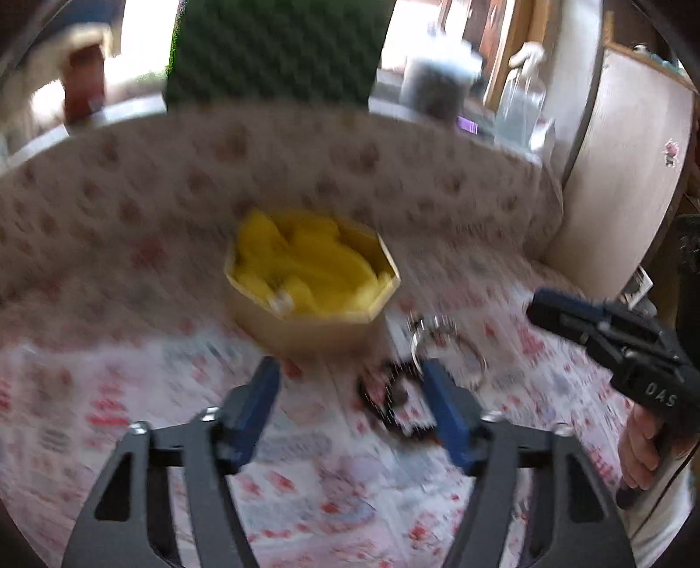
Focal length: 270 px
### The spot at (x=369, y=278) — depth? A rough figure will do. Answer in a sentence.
In this image, the depth of the spot at (x=369, y=278) is roughly 21 cm.

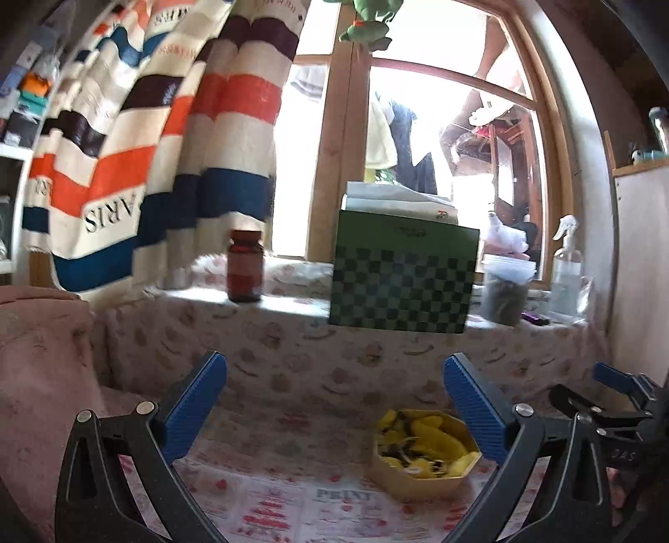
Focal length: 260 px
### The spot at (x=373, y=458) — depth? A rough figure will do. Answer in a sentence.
In this image, the depth of the spot at (x=373, y=458) is roughly 21 cm.

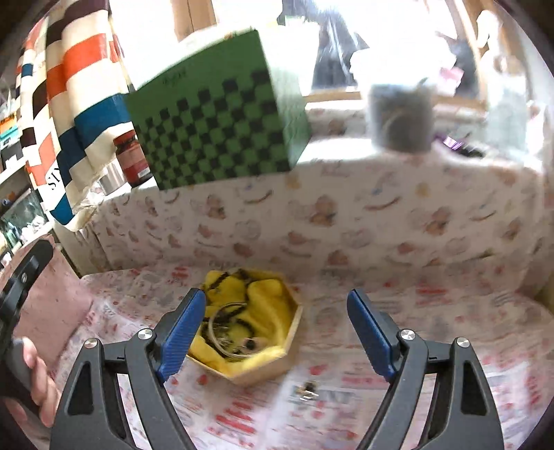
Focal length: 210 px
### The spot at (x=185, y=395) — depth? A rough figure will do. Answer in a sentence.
In this image, the depth of the spot at (x=185, y=395) is roughly 15 cm.

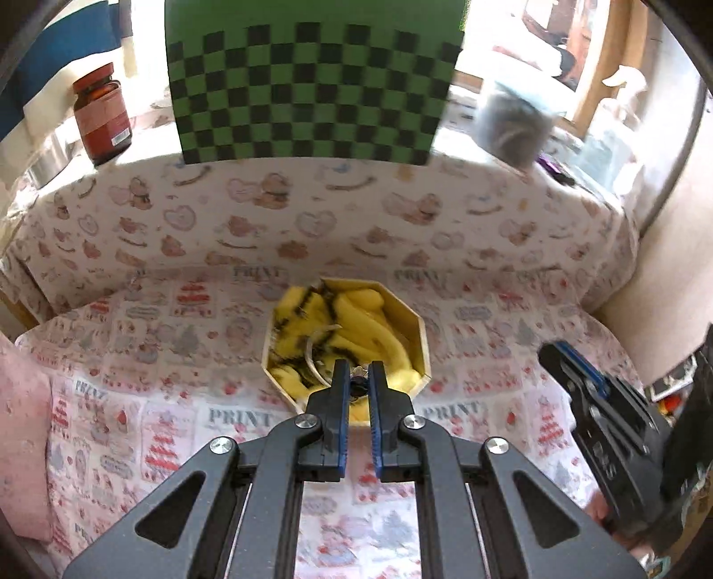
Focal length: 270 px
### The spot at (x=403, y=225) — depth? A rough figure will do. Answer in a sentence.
In this image, the depth of the spot at (x=403, y=225) is roughly 25 cm.

